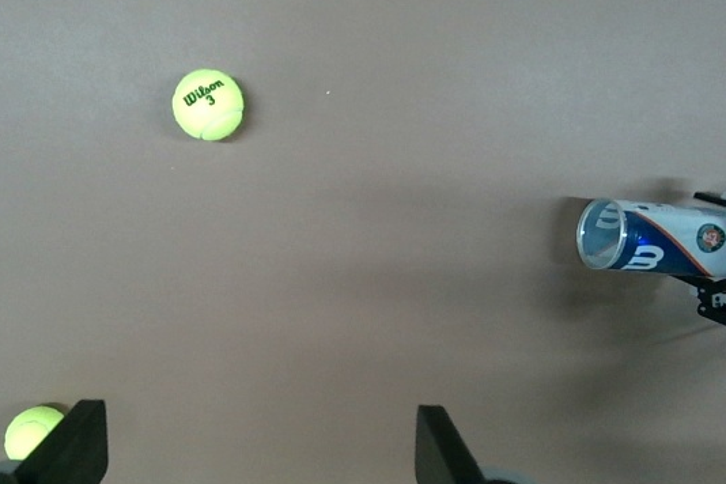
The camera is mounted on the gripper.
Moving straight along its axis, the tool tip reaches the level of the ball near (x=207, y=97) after 0.344 m.
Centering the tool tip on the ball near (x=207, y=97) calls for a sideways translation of 0.073 m left.
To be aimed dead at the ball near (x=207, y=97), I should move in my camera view up.
